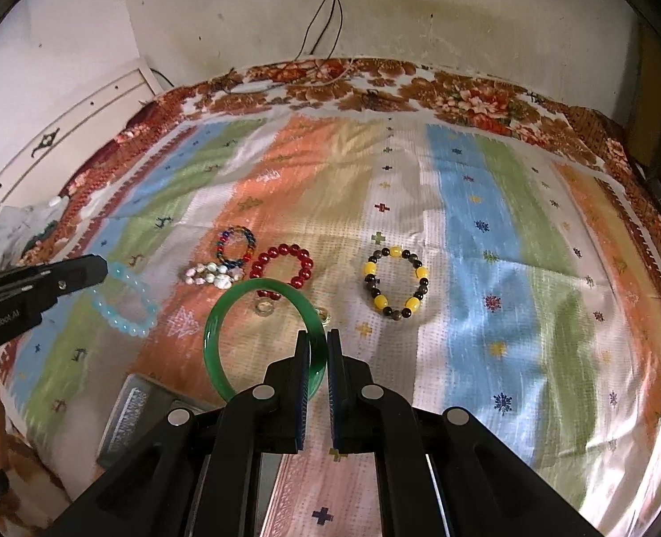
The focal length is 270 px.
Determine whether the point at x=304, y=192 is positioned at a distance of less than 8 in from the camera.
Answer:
no
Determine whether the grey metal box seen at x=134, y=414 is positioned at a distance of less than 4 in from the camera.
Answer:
no
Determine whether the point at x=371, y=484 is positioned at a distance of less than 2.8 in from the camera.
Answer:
no
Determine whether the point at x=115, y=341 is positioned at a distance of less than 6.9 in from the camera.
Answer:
no
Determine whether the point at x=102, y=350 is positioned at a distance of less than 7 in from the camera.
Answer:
no
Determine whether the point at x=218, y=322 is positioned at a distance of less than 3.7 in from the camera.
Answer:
no
